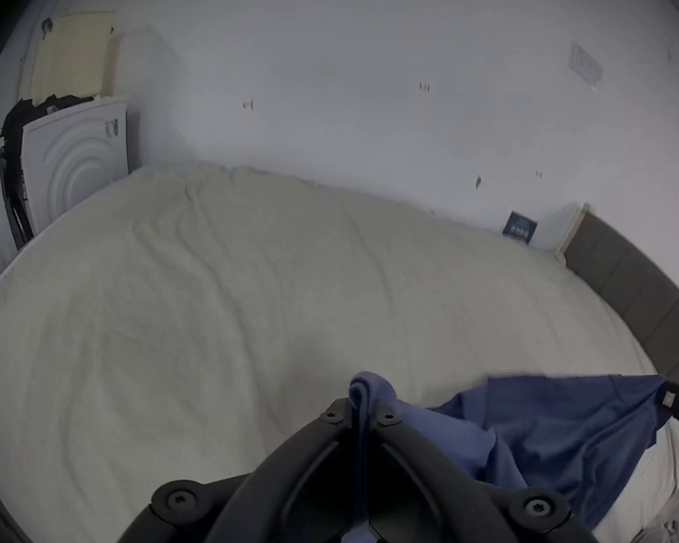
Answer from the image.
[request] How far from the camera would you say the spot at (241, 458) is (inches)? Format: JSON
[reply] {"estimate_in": 7.4}
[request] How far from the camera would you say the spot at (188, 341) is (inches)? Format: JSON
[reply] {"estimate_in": 10.9}
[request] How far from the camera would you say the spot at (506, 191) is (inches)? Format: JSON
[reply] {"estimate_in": 35.0}
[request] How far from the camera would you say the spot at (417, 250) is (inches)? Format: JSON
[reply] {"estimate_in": 23.6}
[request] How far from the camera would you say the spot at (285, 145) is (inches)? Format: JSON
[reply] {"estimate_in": 35.5}
